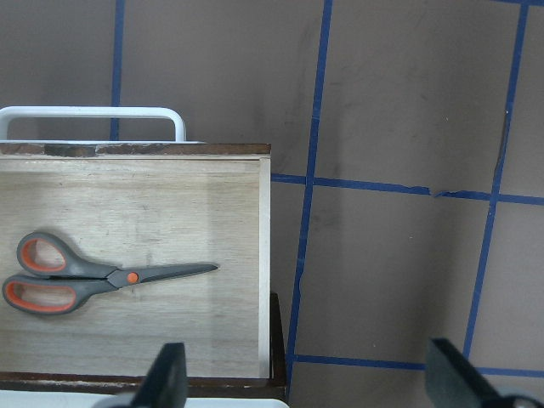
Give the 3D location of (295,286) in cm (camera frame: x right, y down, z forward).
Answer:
(2.4, 11.2, 51.7)

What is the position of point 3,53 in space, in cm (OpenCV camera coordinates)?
(-32.6, -17.7, 46.6)

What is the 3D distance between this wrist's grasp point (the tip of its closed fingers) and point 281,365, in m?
0.202

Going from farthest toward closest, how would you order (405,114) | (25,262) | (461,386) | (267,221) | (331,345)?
(331,345), (405,114), (25,262), (267,221), (461,386)

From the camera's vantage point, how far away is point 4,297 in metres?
0.377

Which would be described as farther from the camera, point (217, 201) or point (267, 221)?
point (217, 201)

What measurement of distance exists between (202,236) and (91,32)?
28.8 cm

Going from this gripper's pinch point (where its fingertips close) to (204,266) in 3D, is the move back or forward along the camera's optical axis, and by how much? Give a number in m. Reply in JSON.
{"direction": "forward", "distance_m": 0.227}

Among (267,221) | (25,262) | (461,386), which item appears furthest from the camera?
(25,262)

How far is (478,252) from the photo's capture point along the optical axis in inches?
20.39

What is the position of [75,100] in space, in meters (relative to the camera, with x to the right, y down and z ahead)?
(-0.245, -0.123, 0.476)

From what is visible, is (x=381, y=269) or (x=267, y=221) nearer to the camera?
(x=267, y=221)

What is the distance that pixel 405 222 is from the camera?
509mm

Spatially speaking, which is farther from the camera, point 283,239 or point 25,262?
point 283,239

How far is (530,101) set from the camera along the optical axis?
492mm

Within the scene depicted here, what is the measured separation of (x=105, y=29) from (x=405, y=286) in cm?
49.4

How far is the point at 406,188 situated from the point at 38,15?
1.619ft

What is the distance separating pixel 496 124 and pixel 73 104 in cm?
52.6

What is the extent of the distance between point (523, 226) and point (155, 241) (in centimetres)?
46.2

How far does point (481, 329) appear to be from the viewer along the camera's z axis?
20.98 inches

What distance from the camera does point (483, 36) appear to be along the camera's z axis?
480 millimetres

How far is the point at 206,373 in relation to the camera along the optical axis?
393mm

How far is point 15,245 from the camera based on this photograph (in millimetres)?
381

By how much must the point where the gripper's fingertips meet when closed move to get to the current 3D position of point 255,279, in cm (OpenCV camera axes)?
(-3.2, 1.7, 23.2)

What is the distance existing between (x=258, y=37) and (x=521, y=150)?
0.360 metres

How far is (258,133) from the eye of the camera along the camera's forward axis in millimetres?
488

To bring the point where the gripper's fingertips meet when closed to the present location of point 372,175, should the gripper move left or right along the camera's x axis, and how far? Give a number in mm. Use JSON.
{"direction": "right", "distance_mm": 111}
